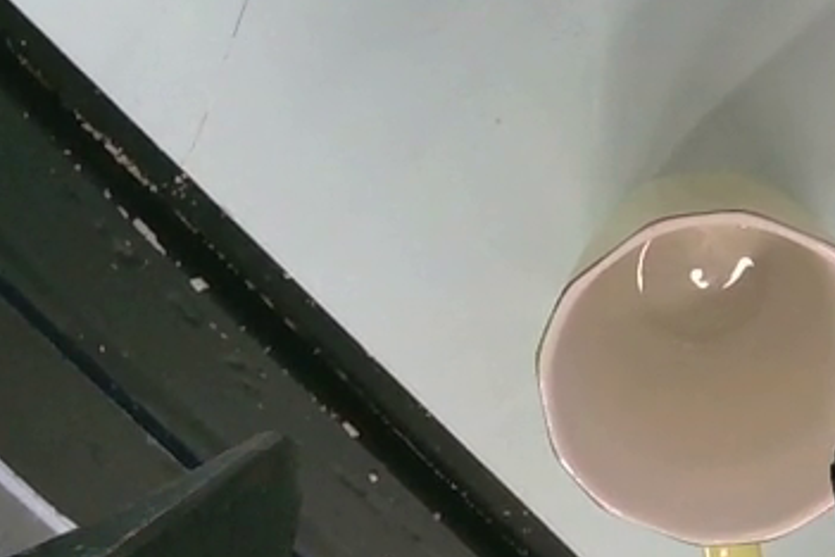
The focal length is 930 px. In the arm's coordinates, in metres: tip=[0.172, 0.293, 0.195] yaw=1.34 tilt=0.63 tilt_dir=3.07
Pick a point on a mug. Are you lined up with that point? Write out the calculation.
Mug: at (717, 341)
Where the gripper would land if lowered straight down: (589, 322)
Error right in the image ≈ 0.034 m
Error up in the image ≈ -0.032 m
Image right, in the arm's axes = (cos(yaw), sin(yaw)) = (cos(1.34), sin(1.34)) = (0.229, 0.973)
Image up, in the arm's axes = (-sin(yaw), cos(yaw)) = (-0.973, 0.229)
Move = error right × image right + error up × image up = 0.034 × (0.229, 0.973) + (-0.032) × (-0.973, 0.229) = (0.039, 0.026) m
Goal = tip + move = (0.172, 0.293) + (0.039, 0.026) = (0.211, 0.319) m
Length of the move = √(0.039² + 0.026²) = 0.047 m
Lined up (within 0.02 m)? 0.047 ≥ 0.02, so no
